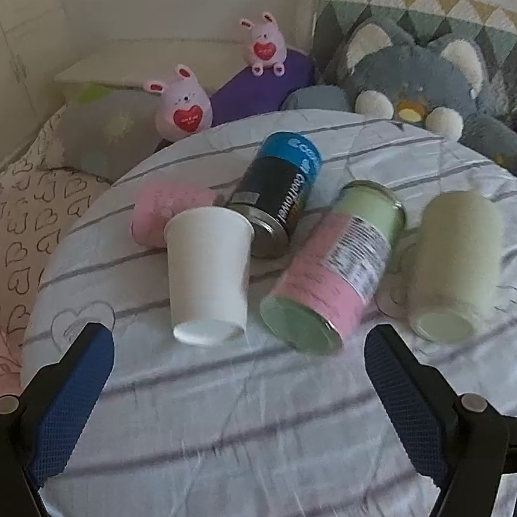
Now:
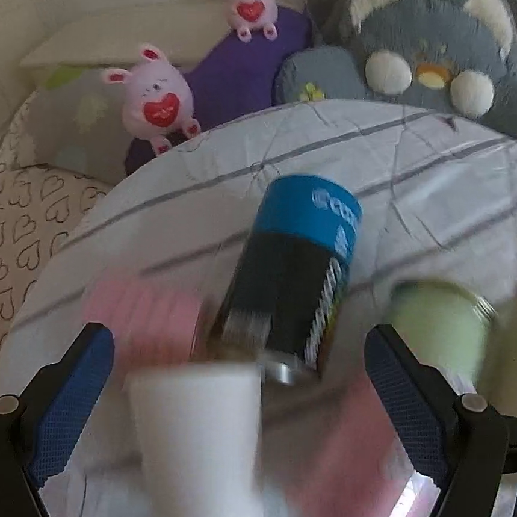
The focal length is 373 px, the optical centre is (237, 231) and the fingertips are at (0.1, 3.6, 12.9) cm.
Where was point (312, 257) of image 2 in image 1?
[285, 168]
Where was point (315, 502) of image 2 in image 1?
[282, 288]
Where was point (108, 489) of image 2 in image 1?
[132, 325]
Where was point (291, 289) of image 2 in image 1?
[271, 183]
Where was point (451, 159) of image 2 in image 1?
[395, 145]
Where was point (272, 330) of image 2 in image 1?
[258, 201]
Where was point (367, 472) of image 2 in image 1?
[314, 267]
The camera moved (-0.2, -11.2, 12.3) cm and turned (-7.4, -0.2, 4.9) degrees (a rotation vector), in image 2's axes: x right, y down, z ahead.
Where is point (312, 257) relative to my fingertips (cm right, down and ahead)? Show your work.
Match in image 1: (285, 168)
Lens distortion: small
With the camera's turn undone = (285, 168) rotated by (7.4, 0.2, -4.9) degrees = (280, 113)
Shift in y = 113 - 257 = -144 px
Pixels from centre = 113 - 231 = -118 px
Depth = (focal length * move down - pixels from centre * move ahead) / shift = (373 * (-11.2) - (-118) * 12.3) / (-144) = (-4177.6 - (-1451.4)) / (-144) = -2726.2 / (-144) = 18.9 cm
Right of the camera = (x - centre x) * depth / focal length = (312 - 237) * 18.9 / 373 = 3.8 cm
Down from the camera = (y - centre y) * depth / focal length = (257 - 231) * 18.9 / 373 = 1.3 cm
Offset = (right, down, depth) - fingertips = (3.8, 1.3, 18.9) - (0.1, 3.6, 12.9) = (3.7, -2.3, 6.0) cm
Between the fingers? no
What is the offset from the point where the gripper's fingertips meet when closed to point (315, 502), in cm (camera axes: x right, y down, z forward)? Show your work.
Match in image 1: (282, 288)
Lens distortion: too large to triangulate
Depth ~ 12.6 cm
Right of the camera ~ 3.3 cm
Down from the camera ~ 11.6 cm
Offset = (right, down, depth) - fingertips = (3.3, 11.6, 12.6) - (0.1, 3.6, 12.9) = (3.2, 8.0, -0.3) cm
Between the fingers? no
